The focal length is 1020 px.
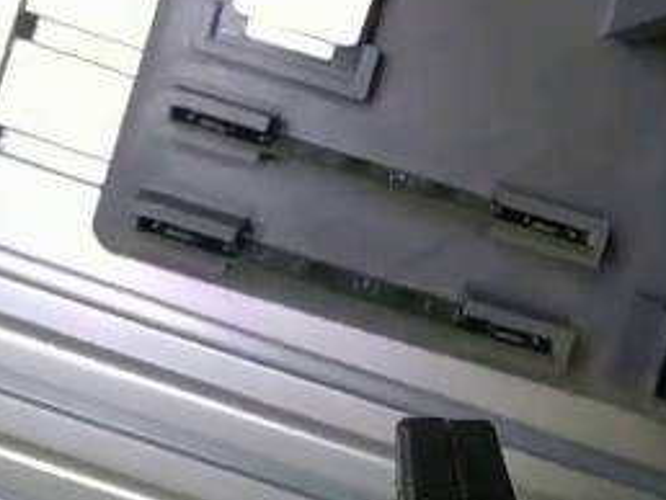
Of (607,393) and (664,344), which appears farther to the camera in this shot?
(607,393)

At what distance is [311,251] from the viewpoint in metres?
0.339

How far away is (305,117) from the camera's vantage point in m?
0.332

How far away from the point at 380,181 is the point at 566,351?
0.263 ft

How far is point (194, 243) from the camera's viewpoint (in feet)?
1.039

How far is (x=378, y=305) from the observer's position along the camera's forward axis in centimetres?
34.2

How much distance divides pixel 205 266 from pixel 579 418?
136mm

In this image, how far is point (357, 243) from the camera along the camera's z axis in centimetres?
33.7

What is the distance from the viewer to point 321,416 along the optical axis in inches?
13.86

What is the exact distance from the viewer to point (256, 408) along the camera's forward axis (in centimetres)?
35.6

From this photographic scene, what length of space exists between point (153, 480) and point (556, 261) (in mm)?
156

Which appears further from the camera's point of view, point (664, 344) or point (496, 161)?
point (496, 161)

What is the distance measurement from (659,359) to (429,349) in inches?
3.06

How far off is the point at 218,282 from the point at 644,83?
0.155m

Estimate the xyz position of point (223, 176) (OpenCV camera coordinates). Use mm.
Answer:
(-36, -25, 337)

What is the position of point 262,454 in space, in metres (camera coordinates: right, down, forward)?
(-0.024, 0.070, 0.358)

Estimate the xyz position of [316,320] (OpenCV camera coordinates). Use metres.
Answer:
(-0.005, 0.023, 0.347)

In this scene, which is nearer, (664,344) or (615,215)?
(664,344)

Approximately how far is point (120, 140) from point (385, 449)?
13.8 centimetres

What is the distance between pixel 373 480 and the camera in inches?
13.92

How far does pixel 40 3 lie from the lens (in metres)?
0.341
